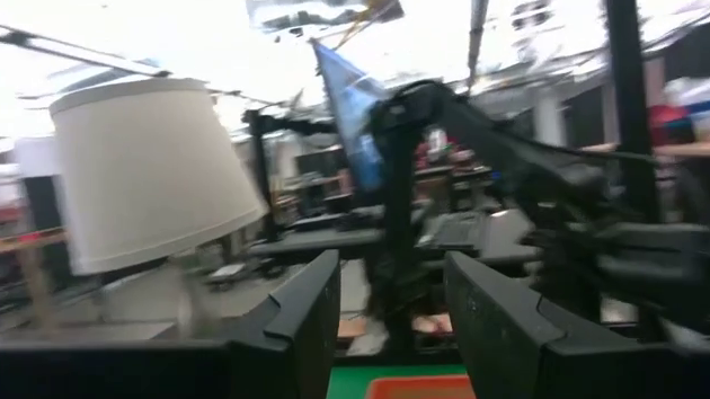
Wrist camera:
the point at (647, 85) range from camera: 44 centimetres
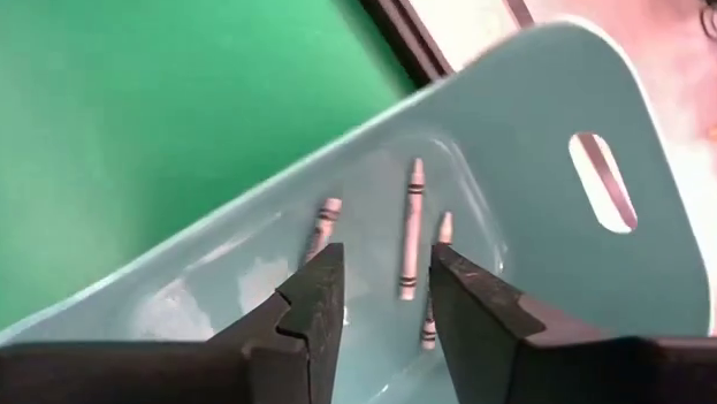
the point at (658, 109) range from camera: 172 centimetres
